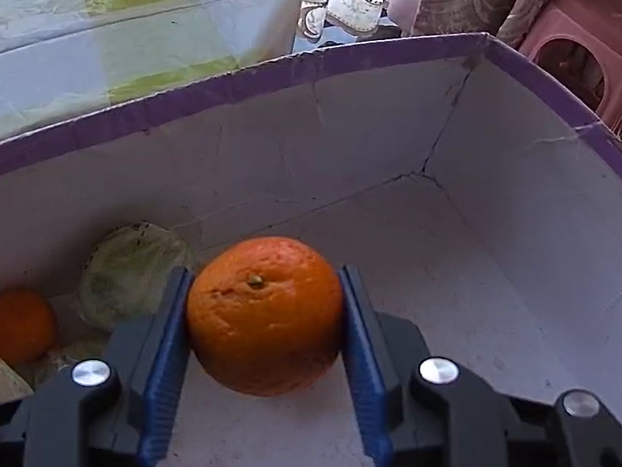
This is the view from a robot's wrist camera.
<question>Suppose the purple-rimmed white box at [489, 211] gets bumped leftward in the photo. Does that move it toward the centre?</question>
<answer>Yes</answer>
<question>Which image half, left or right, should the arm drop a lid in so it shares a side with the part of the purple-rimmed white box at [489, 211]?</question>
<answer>Right</answer>
